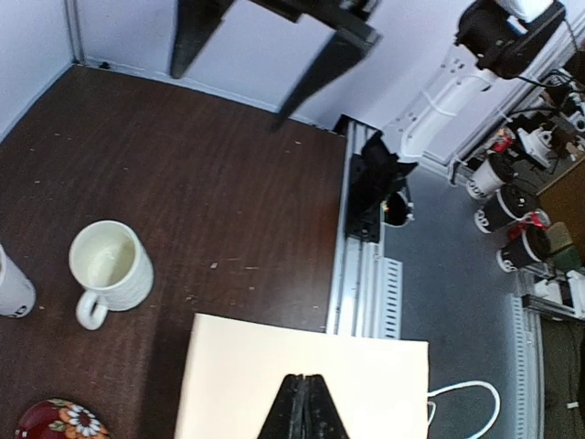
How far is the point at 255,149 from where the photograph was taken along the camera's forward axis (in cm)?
56.5

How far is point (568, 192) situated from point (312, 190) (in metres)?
2.91

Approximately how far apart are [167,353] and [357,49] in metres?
0.40

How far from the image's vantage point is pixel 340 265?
50.0 cm

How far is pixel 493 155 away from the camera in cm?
63.3

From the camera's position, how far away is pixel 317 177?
0.58 m

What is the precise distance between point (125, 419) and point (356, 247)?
1.460 feet

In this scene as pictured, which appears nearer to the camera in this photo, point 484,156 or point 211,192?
point 211,192

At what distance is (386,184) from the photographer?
47.9 centimetres

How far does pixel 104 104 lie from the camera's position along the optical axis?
1.673 feet

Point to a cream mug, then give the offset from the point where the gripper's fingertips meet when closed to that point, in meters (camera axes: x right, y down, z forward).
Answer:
(111, 269), offset (-0.270, 0.005, 0.285)

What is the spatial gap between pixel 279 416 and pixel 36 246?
1.613 ft

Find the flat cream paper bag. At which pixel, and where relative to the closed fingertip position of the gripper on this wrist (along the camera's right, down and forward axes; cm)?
(302, 351), offset (0.0, 7.1, 20.2)

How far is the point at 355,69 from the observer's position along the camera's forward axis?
1.913 ft

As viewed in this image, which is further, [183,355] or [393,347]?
[183,355]

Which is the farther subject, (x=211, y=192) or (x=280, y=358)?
(x=211, y=192)

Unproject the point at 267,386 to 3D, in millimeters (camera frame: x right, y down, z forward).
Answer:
(-32, 151, 268)

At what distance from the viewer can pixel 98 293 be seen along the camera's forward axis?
0.30 metres

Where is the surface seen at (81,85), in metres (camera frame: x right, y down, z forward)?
(-0.487, -0.318, 0.515)
